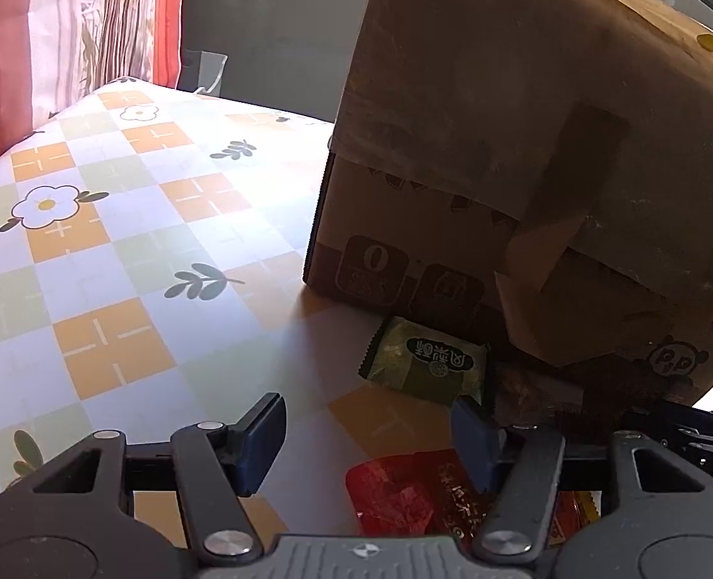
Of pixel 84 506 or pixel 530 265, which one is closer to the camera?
pixel 84 506

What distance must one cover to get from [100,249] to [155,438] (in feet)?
0.46

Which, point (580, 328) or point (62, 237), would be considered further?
point (62, 237)

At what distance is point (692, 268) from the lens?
20.3cm

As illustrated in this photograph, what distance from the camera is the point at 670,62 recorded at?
14.7 centimetres

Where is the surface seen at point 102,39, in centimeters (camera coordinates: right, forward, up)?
(-32.2, 47.2, 31.5)

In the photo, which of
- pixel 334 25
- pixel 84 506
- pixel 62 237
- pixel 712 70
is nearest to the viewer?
pixel 84 506

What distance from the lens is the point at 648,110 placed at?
16.6 centimetres

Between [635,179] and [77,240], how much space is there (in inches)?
12.83

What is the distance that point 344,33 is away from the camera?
129.7 cm

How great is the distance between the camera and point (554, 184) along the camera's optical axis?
0.20 m

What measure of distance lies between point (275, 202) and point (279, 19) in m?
1.18

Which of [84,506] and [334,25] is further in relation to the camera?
[334,25]

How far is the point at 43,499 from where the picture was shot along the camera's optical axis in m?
0.06

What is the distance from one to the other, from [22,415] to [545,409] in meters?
0.28

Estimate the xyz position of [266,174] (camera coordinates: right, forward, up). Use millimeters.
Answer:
(-75, 380, 96)

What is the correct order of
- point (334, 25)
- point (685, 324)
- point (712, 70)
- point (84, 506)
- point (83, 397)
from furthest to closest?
point (334, 25), point (685, 324), point (83, 397), point (712, 70), point (84, 506)

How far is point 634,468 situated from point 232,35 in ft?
4.94

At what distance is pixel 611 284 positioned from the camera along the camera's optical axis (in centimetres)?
21.9

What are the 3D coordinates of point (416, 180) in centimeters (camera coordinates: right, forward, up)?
(2.9, 22.5, 5.3)

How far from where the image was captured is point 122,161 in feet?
1.15

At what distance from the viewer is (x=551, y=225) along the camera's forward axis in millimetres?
211

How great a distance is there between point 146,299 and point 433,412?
17.4cm
